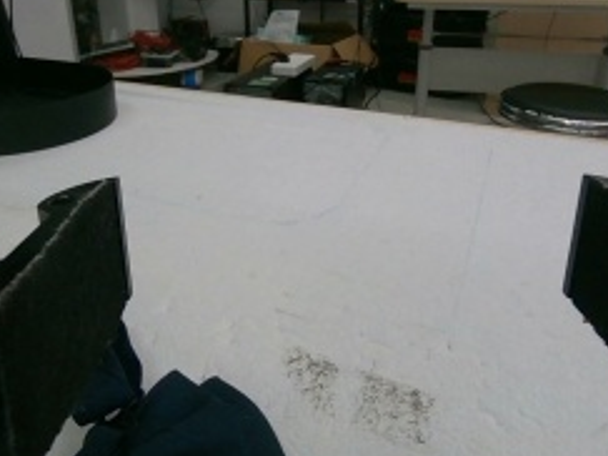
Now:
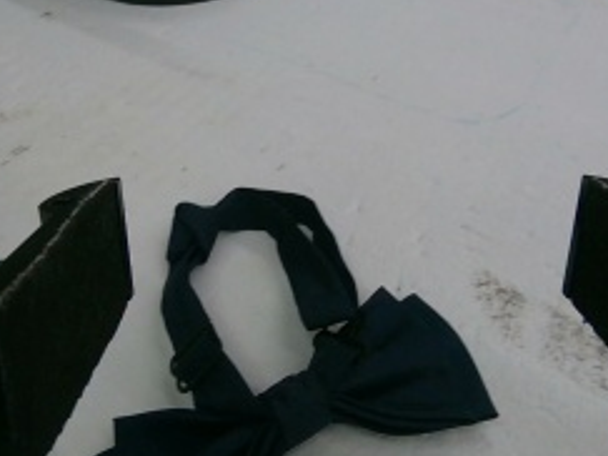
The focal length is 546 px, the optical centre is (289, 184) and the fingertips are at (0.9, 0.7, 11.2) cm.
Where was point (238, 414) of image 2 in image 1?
out of view
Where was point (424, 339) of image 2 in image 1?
[222, 420]
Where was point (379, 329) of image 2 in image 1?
[166, 414]
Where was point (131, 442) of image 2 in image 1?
out of view
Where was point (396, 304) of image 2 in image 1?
[195, 389]
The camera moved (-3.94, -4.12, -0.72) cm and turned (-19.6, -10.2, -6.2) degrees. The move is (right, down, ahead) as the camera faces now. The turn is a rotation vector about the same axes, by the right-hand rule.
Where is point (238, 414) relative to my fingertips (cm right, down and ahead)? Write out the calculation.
Match in image 1: out of view, so can't triangulate
Depth ≈ 15.2 cm
Right of the camera = (x - centre x) · depth / focal length = (238 - 289) · 15.2 / 546 = -1.4 cm
Down from the camera = (y - centre y) · depth / focal length = (414 - 184) · 15.2 / 546 = 6.4 cm
Offset = (right, down, depth) - fingertips = (-1.4, 6.4, 15.2) - (0.9, 0.7, 11.2) = (-2.3, 5.7, 4.0) cm
Between the fingers? no
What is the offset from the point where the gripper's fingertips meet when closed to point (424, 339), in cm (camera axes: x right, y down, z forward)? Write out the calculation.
Match in image 1: (222, 420)
Lens distortion: small
Without the rotation = (222, 420) rotated by (19.6, 10.2, 6.2) degrees = (308, 216)
Disparity in y = 216 - 339 = -123 px
Pixels from centre = 216 - 184 = 32 px
Depth = (focal length · move down - pixels from centre · move ahead) / disparity = (546 · (-4.12) - 32 · (-0.72)) / (-123) = (-2249.52 - (-23.04)) / (-123) = -2226.48 / (-123) = 18.1 cm
Right of the camera = (x - centre x) · depth / focal length = (424 - 289) · 18.1 / 546 = 4.5 cm
Down from the camera = (y - centre y) · depth / focal length = (339 - 184) · 18.1 / 546 = 5.1 cm
Offset = (right, down, depth) - fingertips = (4.5, 5.1, 18.1) - (0.9, 0.7, 11.2) = (3.6, 4.4, 6.9) cm
Between the fingers? no
